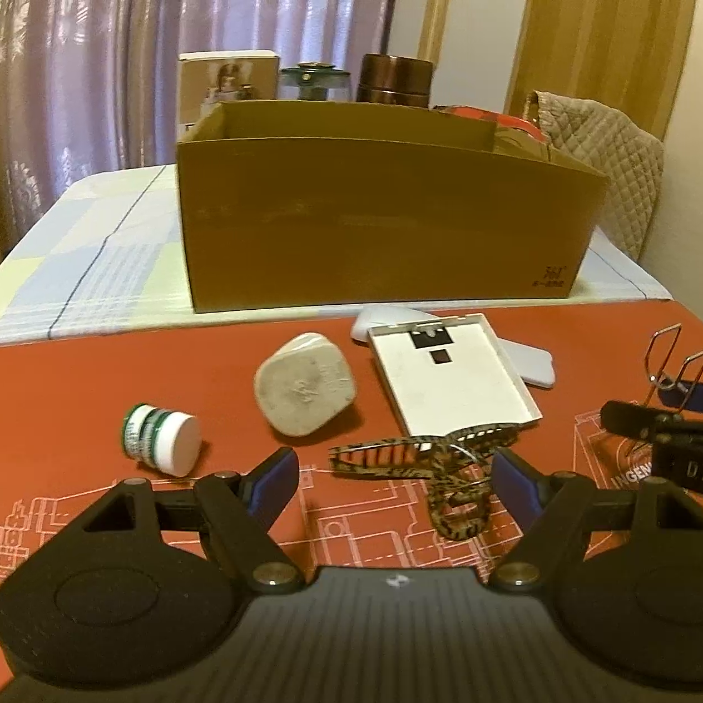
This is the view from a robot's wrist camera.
Measured in 3D, the distance from the large open brown cardboard box at (386, 223) to the pale grey rounded stone-like block at (305, 384) is 5.2 in.
Measured in 3D, the distance from the red mat at (74, 390) to the flat white rectangular plastic tray at (453, 379) is 9.7 in.
Measured in 3D, the distance from the green label at (162, 438) to the light checked cloth at (102, 262) is 10.5 in.
To fit around the pale grey rounded stone-like block at (305, 384), the fingers should spread 2.0 in.
Seen from the camera, the green label at (162, 438) lies at a depth of 6.5 in.
